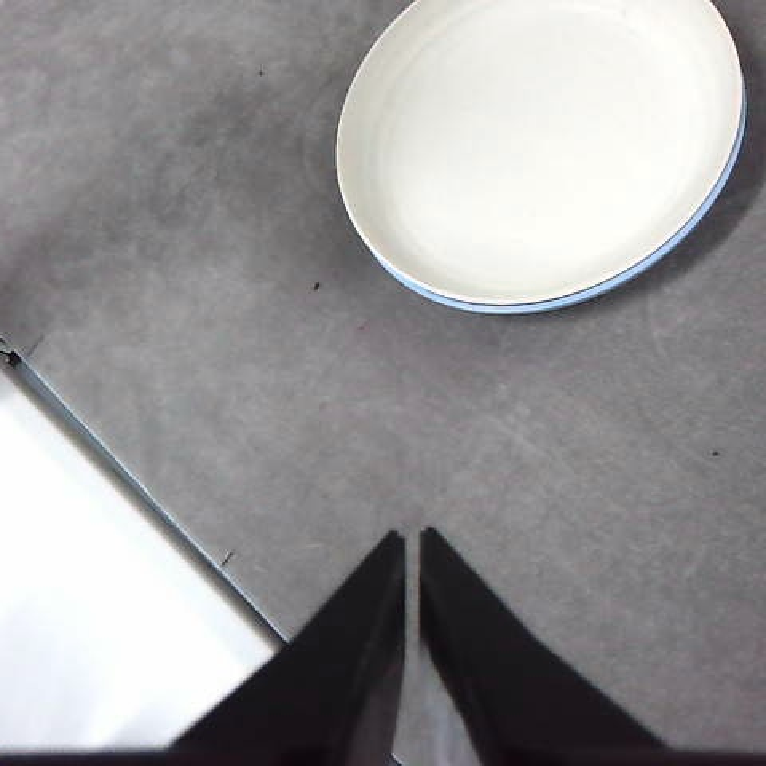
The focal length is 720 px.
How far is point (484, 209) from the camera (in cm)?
38.4
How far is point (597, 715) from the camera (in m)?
0.071
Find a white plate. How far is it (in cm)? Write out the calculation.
Location: (532, 147)
Opposite edges: (337, 156), (734, 156)
Size in pixels = 734 - 337 = 397 px
True size ≈ 20.3 cm
Distance = focal length * true size / size in pixels = 720 * 20.3 / 397 = 36.8 cm
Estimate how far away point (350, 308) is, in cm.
40.4
